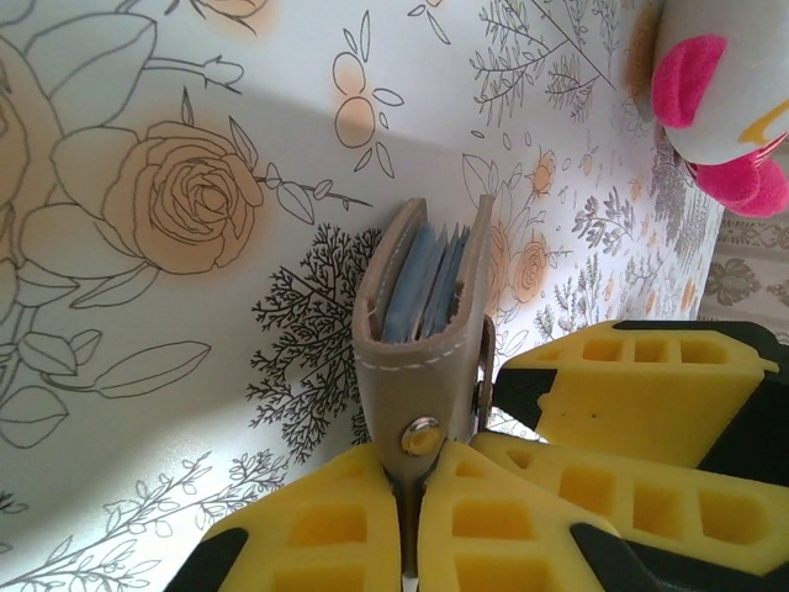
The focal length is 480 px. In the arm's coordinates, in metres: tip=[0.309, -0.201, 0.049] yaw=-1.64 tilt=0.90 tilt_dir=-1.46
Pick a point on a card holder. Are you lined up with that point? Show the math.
Card holder: at (412, 379)
Going straight down, the gripper lands at: (294, 414)
Offset right in the image ≈ -0.013 m, after correcting for the viewing angle (in raw pixels, the point is right of the landing spot)
Offset up in the image ≈ 0.029 m
Image right, in the arm's axes = (cos(yaw), sin(yaw)) = (cos(-1.64), sin(-1.64)) = (-0.069, -0.998)
Image up, in the arm's axes = (-sin(yaw), cos(yaw)) = (0.998, -0.069)
Move = offset right · image right + offset up · image up = -0.013 · (-0.069, -0.998) + 0.029 · (0.998, -0.069) = (0.030, 0.011) m
Goal = tip + move = (0.309, -0.201) + (0.030, 0.011) = (0.339, -0.190) m
Distance to move = √(0.030² + 0.011²) = 0.032 m
Lined up (within 0.02 m)? 0.032 ≥ 0.02, so no
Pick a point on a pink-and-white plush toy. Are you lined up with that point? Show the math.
Pink-and-white plush toy: at (721, 49)
Going straight down, the gripper lands at: (294, 414)
Offset right in the image ≈ 0.211 m
Offset up in the image ≈ 0.098 m
Image right, in the arm's axes = (cos(yaw), sin(yaw)) = (cos(-1.64), sin(-1.64)) = (-0.069, -0.998)
Image up, in the arm's axes = (-sin(yaw), cos(yaw)) = (0.998, -0.069)
Move = offset right · image right + offset up · image up = 0.211 · (-0.069, -0.998) + 0.098 · (0.998, -0.069) = (0.083, -0.217) m
Goal = tip + move = (0.309, -0.201) + (0.083, -0.217) = (0.392, -0.418) m
Distance to move = √(0.083² + (-0.217)²) = 0.232 m
Lined up (within 0.02 m)? 0.232 ≥ 0.02, so no
